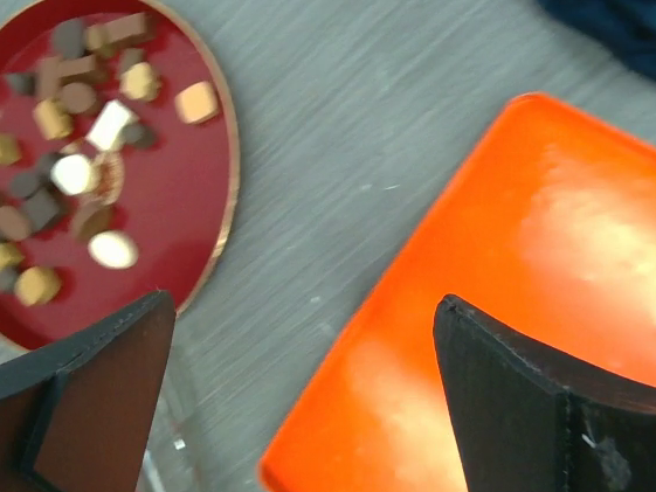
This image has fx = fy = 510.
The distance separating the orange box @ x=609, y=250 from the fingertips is ten inches.
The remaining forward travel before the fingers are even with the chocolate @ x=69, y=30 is thirteen inches.
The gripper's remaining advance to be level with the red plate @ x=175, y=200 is eight inches.
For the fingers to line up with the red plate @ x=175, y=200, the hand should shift four inches left.
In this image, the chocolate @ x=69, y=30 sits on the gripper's left.
